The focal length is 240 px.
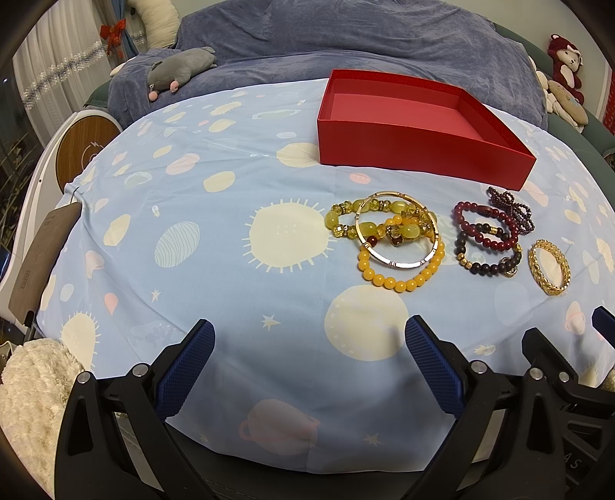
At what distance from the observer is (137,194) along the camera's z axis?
0.23 m

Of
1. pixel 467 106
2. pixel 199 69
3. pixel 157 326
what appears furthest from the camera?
pixel 199 69

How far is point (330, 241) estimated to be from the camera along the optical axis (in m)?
0.17

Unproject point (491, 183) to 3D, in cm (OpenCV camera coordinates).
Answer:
(20.0, -7.3, 19.2)

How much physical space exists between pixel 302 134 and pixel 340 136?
9.0 centimetres

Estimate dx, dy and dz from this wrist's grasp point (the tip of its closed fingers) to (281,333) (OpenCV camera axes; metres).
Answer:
(-0.015, 0.014, 0.001)

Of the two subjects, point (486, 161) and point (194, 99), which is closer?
point (486, 161)

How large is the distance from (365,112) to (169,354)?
0.36 m

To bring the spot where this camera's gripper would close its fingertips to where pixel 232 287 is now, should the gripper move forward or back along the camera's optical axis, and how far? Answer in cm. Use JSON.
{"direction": "forward", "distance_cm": 2.1}

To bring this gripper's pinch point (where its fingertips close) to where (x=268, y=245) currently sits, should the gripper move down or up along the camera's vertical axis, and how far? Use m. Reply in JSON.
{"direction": "up", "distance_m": 0.038}

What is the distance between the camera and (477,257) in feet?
0.49

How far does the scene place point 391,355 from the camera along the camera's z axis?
0.388ft

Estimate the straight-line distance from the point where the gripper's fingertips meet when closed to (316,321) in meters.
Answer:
0.01

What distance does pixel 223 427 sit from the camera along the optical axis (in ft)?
0.32

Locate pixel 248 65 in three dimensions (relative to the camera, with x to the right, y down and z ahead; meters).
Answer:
(-0.281, -0.869, 0.839)

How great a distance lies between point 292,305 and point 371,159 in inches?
6.01

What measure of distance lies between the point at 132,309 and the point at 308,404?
13.6 cm

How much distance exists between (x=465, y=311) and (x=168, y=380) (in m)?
0.17

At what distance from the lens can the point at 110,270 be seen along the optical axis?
161mm

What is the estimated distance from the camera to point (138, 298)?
0.15 meters

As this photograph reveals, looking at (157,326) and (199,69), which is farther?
(199,69)

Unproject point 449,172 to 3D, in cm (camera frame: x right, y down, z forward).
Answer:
(14.2, -7.8, 19.7)

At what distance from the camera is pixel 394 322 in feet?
0.42

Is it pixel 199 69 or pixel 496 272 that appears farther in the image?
pixel 199 69

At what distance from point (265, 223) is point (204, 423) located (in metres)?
0.15

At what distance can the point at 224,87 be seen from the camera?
75.9 cm

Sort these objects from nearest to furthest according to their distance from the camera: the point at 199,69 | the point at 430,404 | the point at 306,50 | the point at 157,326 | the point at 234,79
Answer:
the point at 430,404 < the point at 157,326 < the point at 234,79 < the point at 199,69 < the point at 306,50
